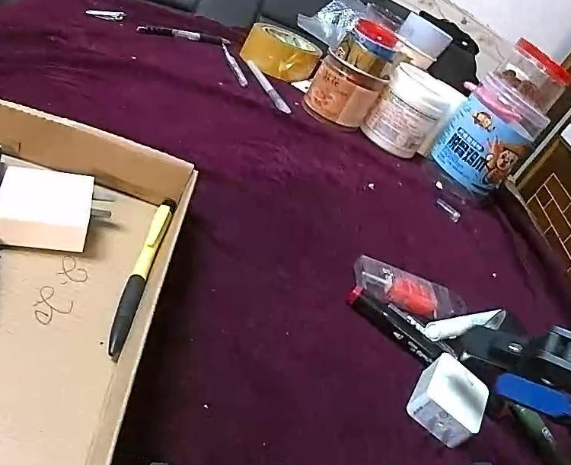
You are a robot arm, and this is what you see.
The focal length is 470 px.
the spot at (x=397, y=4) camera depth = 154.4 cm
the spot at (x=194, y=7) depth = 134.4 cm
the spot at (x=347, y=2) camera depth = 138.6 cm
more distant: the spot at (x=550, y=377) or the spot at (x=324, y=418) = The spot at (x=324, y=418)
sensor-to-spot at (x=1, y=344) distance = 18.4 cm
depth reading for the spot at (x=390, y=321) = 30.8 cm
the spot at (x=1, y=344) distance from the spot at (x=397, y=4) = 171.2 cm
